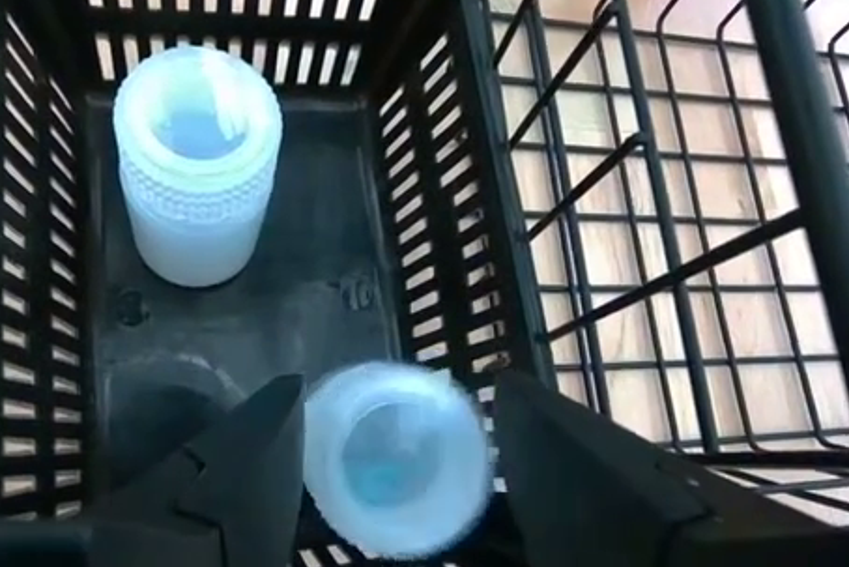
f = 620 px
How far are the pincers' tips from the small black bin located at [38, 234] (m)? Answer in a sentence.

The small black bin is 0.086 m away.

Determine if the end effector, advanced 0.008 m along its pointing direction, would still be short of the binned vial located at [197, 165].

yes

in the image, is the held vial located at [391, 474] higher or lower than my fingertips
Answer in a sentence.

The held vial located at [391, 474] is lower in the image.

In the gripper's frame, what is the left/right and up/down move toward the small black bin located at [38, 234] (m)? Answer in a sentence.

It's 0.076 m left and 0.022 m up in the gripper's frame.

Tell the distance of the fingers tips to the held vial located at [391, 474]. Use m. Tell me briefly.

0.013 m from the fingertips.

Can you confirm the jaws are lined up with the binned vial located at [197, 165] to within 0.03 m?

no

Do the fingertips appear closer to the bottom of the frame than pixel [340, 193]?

Yes.

